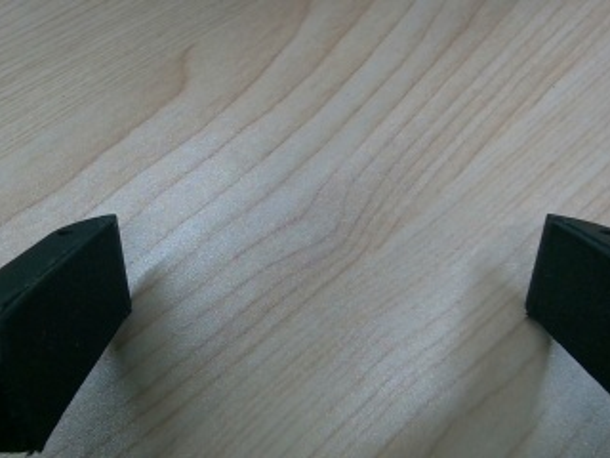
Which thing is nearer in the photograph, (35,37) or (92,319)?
(92,319)

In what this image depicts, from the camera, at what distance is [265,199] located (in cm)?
11.1

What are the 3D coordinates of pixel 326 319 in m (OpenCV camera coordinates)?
(0.005, 0.022, 0.099)

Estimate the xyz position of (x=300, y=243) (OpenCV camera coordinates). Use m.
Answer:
(-0.001, 0.004, 0.107)

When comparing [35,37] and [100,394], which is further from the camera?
[35,37]

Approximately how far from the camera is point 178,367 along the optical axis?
9.4 cm

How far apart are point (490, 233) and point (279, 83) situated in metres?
0.07

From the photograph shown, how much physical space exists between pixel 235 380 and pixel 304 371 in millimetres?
16

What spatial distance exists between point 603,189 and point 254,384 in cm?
10.6

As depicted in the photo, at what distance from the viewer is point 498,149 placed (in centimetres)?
12.0

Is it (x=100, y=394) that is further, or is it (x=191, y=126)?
(x=191, y=126)

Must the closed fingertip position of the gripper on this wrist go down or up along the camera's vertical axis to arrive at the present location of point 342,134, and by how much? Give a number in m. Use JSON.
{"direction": "up", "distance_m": 0.029}

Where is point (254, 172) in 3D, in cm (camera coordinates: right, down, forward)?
(-1.4, -1.6, 11.5)

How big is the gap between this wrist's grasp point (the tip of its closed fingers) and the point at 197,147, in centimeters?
4.6

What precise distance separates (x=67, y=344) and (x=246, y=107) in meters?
0.08

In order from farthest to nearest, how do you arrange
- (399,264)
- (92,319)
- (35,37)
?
1. (35,37)
2. (399,264)
3. (92,319)

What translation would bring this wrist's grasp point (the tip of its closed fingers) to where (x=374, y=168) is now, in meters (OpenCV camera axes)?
(0.013, -0.019, 0.004)

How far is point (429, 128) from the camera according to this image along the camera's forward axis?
0.12 meters

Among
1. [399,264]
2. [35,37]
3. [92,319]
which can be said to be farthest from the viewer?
[35,37]

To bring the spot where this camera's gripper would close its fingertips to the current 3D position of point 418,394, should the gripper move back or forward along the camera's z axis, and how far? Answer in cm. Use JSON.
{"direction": "back", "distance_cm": 1.9}

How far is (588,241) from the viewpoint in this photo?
0.07 metres

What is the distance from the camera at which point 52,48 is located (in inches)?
5.16

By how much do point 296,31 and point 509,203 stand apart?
8.6 cm

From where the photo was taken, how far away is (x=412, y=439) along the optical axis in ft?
0.29

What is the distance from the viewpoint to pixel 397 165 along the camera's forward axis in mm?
117

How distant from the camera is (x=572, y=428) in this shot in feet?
0.30
